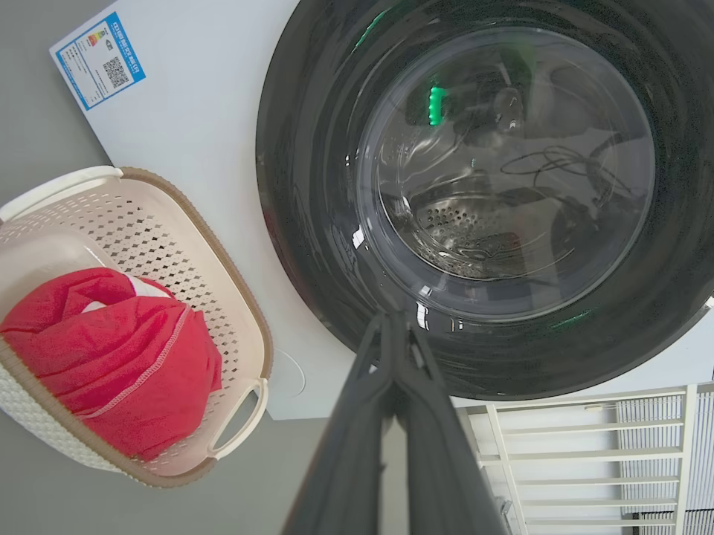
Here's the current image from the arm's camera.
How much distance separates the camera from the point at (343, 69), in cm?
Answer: Maybe 30.7 cm.
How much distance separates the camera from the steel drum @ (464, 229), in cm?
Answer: Maybe 38.6 cm.
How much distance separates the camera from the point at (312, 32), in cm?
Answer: Maybe 29.5 cm.
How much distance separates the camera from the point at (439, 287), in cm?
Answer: Maybe 42.3 cm.
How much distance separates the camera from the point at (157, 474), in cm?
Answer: Maybe 35.2 cm.
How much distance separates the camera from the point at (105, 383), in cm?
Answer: Maybe 32.6 cm.
